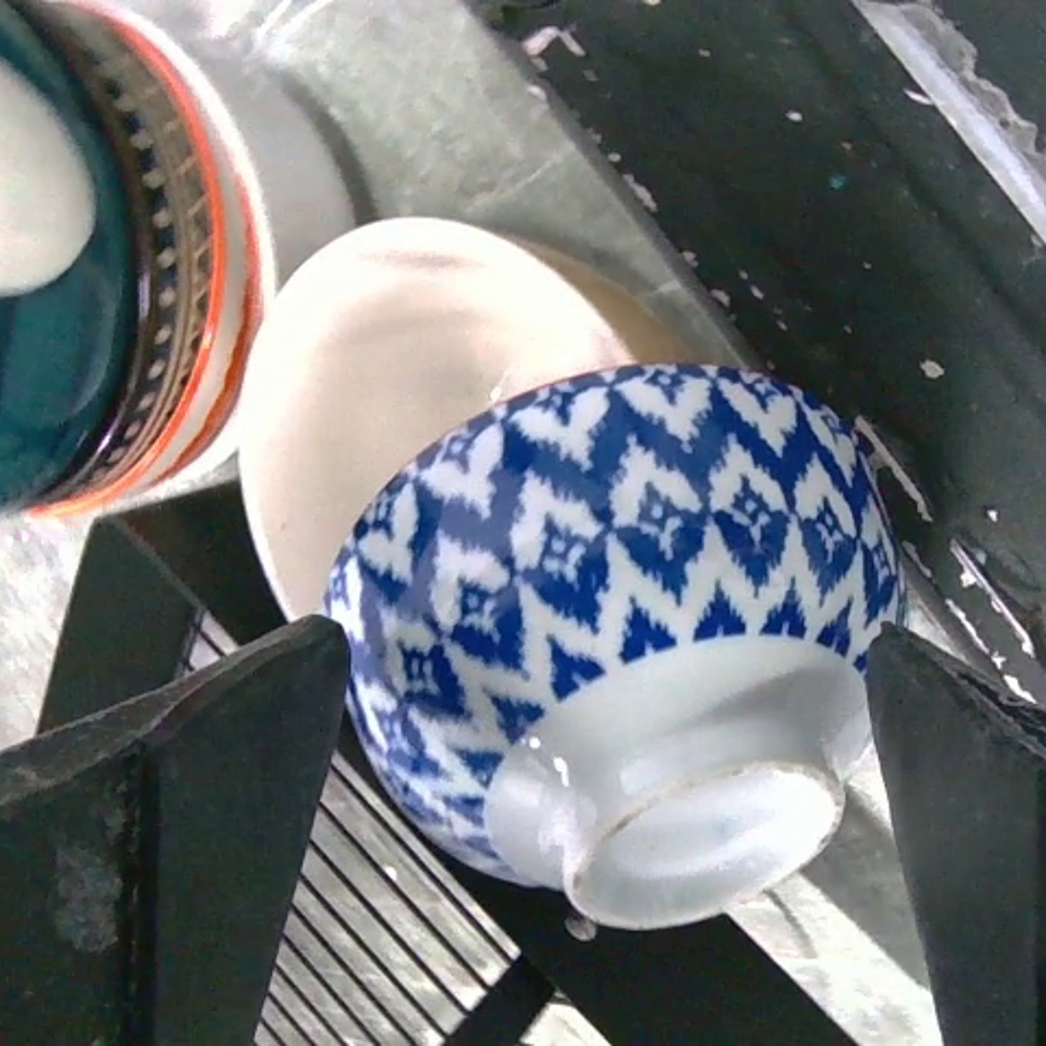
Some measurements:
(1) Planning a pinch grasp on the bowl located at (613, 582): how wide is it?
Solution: About 3.8 inches, judging by the image.
